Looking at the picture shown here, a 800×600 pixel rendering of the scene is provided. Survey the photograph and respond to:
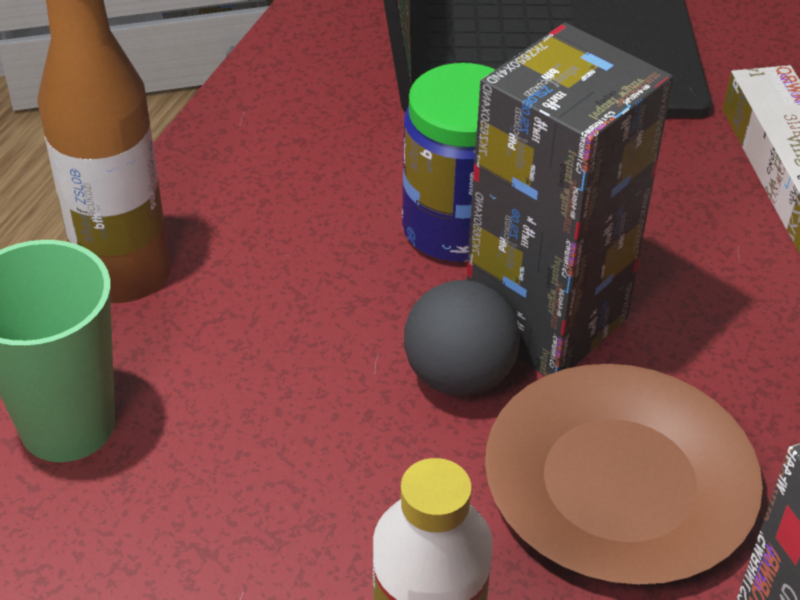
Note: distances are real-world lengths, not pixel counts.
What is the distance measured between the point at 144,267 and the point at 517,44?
0.35 m

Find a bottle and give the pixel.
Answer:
(432, 539)

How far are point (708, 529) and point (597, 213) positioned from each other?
0.581ft

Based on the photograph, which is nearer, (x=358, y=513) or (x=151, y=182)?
(x=358, y=513)

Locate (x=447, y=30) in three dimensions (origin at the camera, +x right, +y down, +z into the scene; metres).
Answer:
(0.036, -0.204, 1.043)

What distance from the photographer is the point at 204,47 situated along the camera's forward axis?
2.28 m

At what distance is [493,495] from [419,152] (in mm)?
217

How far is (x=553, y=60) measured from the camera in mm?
727

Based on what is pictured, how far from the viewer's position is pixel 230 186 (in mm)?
933

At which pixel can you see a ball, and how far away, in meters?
(461, 338), 0.758 meters

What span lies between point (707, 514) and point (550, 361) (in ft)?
0.42

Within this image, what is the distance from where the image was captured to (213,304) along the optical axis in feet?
2.80

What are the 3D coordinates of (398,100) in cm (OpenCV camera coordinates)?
(-0.1, -14.5, 100.3)

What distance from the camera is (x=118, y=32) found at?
2218 mm

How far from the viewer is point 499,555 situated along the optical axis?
2.386 ft

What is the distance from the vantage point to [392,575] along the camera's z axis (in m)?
0.60

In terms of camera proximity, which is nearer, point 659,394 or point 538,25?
point 659,394

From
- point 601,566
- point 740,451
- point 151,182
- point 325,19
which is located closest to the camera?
point 601,566

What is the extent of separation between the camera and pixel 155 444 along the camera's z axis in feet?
2.55
